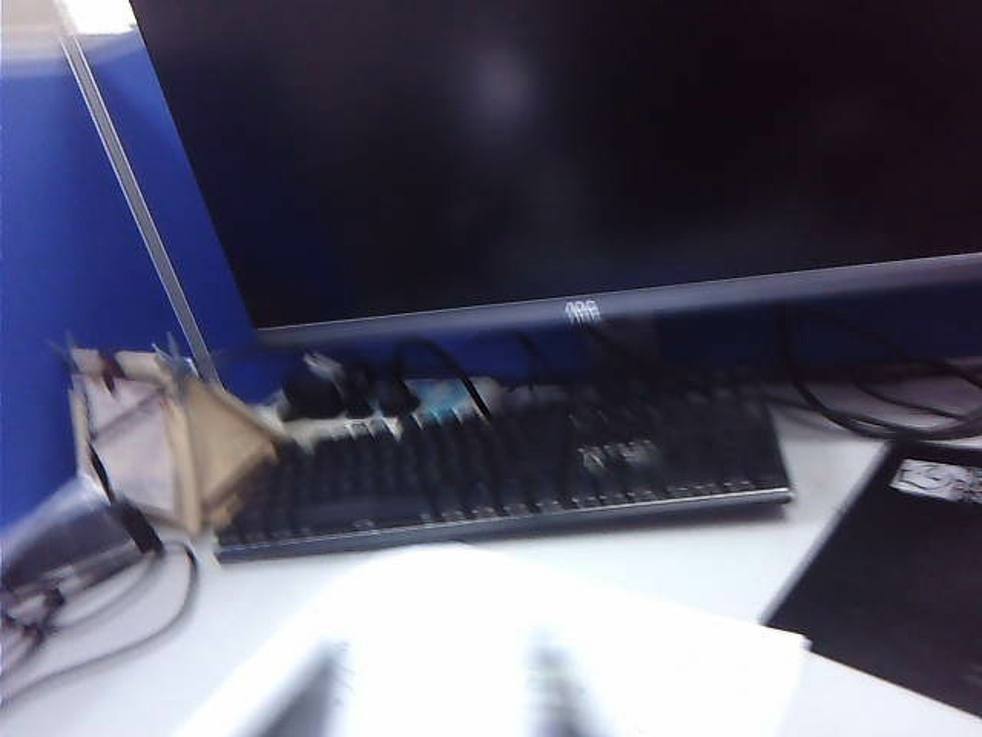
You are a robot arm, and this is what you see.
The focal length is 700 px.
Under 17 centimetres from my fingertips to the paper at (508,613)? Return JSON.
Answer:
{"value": false}
